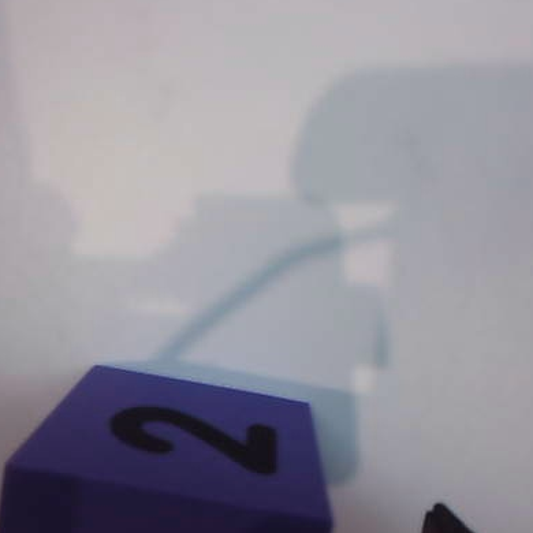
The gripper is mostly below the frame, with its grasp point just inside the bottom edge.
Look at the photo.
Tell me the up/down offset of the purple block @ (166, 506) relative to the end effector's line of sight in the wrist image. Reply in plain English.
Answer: Viewed through the wrist-mounted camera, the purple block @ (166, 506) is displaced vertically from the gripper's boresight by 0.3 cm up.
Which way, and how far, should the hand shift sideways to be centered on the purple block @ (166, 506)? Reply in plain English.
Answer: Taken left-right from the claw, the purple block @ (166, 506) is located 0.4 cm left.
